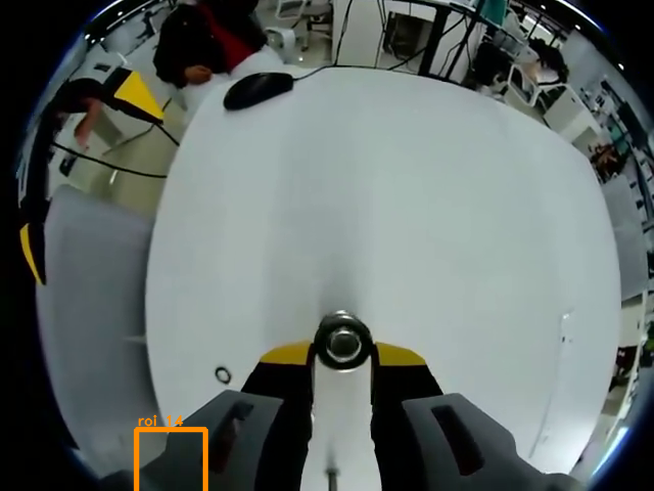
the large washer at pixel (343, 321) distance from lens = 12.6 centimetres
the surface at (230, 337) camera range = 17.5 centimetres
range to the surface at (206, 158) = 22.3 centimetres
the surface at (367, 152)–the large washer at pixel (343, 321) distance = 18.4 centimetres
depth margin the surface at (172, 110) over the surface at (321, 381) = 90.7 centimetres
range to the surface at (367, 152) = 22.4 centimetres
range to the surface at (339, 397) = 16.3 centimetres
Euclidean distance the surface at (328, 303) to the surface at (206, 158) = 22.9 centimetres
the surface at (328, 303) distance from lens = 18.5 centimetres
